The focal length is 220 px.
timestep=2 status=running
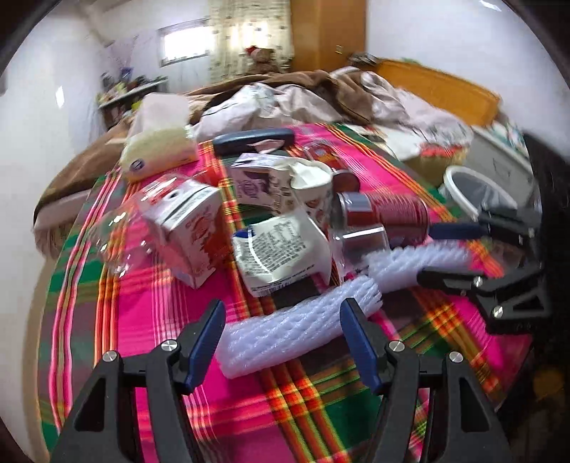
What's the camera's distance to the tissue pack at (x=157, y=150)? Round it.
29 centimetres
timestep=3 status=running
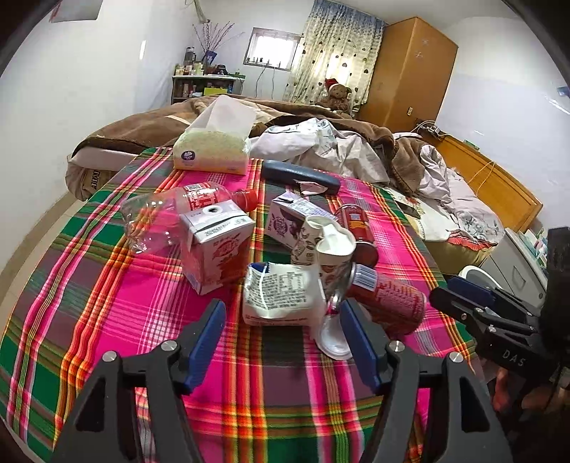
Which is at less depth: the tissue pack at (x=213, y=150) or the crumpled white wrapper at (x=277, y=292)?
the crumpled white wrapper
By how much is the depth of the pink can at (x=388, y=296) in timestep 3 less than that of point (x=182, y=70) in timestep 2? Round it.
150 centimetres
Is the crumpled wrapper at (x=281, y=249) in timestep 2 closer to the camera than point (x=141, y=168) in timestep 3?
yes
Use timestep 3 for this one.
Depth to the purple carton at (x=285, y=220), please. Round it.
24 centimetres
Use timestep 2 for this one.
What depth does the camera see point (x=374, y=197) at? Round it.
17 centimetres
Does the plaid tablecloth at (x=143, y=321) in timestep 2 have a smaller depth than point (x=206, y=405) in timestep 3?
no
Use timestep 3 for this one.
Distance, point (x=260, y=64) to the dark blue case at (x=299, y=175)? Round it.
251 centimetres
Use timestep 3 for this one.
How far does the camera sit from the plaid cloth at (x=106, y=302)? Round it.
15 centimetres
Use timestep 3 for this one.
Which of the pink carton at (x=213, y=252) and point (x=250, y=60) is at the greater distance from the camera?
point (x=250, y=60)
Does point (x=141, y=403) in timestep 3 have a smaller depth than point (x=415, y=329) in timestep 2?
yes
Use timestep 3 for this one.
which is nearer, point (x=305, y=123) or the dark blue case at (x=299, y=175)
the dark blue case at (x=299, y=175)
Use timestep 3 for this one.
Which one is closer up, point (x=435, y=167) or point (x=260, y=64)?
point (x=435, y=167)
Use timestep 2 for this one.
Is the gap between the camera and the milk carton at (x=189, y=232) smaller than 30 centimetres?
yes
